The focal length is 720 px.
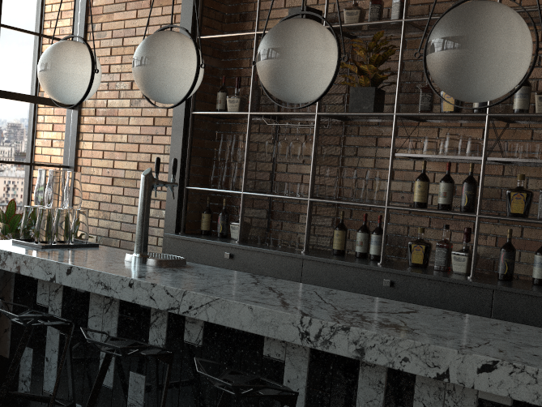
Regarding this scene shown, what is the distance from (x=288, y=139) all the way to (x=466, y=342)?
10.6ft

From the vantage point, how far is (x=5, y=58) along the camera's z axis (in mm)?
5604

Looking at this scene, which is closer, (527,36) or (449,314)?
(527,36)

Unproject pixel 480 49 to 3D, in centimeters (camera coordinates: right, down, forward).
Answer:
(66, -49, 235)

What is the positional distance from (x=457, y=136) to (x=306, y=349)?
214cm

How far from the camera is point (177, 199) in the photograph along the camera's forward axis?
5453mm

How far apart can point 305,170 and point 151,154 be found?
4.15 feet

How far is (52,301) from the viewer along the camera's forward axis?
3606 mm

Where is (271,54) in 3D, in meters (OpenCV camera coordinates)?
(0.00, -0.58, 2.81)

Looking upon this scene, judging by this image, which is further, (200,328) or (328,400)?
(200,328)

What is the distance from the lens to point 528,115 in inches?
158

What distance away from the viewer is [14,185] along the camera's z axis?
5769mm

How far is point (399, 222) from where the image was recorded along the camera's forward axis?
483 cm

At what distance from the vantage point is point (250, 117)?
513 centimetres

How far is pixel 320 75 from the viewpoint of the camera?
9.24ft

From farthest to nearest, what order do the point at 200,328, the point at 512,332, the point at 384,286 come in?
1. the point at 384,286
2. the point at 200,328
3. the point at 512,332

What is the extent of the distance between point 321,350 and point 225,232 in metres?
2.79

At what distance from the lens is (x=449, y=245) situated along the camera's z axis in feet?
14.4

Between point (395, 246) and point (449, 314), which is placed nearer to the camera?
point (449, 314)

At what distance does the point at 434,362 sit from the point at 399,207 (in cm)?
230

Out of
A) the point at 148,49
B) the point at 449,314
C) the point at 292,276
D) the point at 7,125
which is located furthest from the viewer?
the point at 7,125

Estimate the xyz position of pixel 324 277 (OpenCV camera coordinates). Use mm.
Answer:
(336, 471, 4597)

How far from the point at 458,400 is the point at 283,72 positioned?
52.8 inches
